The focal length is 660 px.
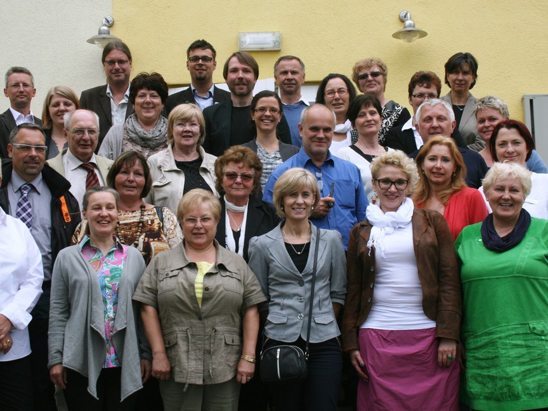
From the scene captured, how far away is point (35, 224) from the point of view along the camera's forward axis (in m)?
4.47

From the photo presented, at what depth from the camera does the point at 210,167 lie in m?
5.10

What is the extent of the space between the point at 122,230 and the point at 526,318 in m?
2.59

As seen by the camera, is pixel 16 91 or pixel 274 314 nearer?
pixel 274 314

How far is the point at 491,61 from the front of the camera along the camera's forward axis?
7.74 meters

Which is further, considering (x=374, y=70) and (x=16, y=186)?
(x=374, y=70)

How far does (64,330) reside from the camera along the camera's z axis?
3.95 metres

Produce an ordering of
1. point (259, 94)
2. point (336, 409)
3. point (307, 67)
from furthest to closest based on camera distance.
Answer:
point (307, 67) > point (259, 94) > point (336, 409)

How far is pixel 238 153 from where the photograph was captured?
4601 mm

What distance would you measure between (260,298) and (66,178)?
1880 mm

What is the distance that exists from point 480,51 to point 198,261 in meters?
5.19

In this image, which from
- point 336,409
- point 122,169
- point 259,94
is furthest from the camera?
point 259,94

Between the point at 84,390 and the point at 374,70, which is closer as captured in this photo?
the point at 84,390

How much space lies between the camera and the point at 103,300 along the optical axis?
397cm

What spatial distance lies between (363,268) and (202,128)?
6.28ft

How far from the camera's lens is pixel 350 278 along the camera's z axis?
13.5 feet

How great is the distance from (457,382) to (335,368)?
0.72 metres

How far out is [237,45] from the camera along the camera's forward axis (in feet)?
25.8

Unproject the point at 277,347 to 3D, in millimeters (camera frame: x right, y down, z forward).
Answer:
(20, 836, 3849)

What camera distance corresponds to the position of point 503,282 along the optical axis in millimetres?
3783

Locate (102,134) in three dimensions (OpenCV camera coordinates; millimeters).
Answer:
(-1597, -664, 6070)

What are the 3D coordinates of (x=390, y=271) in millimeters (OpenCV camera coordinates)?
(704, 397, 3982)

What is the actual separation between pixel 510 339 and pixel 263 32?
5.17 meters
